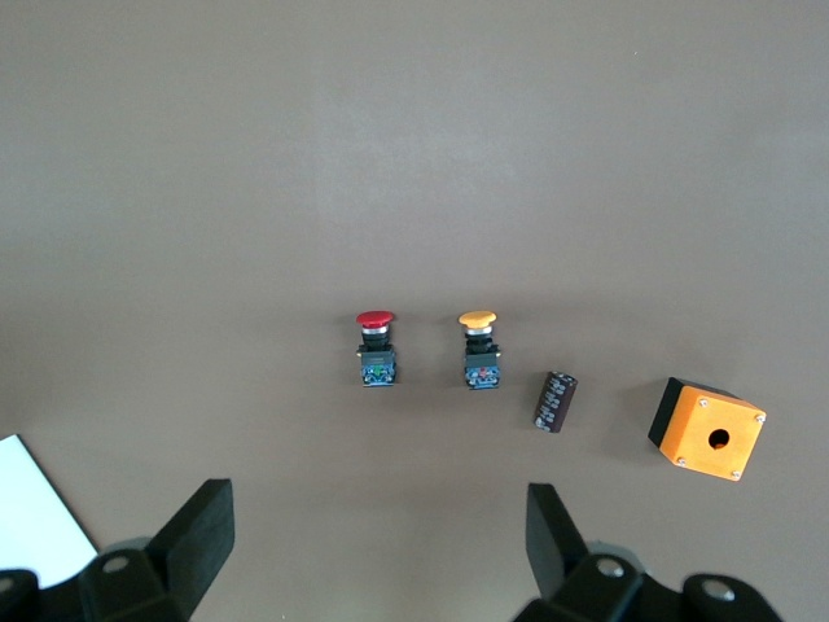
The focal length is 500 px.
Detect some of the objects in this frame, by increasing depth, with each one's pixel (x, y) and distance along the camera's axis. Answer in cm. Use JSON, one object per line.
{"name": "orange box", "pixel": [714, 432], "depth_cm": 51.0}
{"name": "yellow push button", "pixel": [476, 320], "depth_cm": 51.9}
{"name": "red push button", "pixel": [368, 319], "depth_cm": 52.9}
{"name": "black cylindrical capacitor", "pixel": [558, 388], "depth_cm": 53.5}
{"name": "white panel", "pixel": [39, 534], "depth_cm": 57.1}

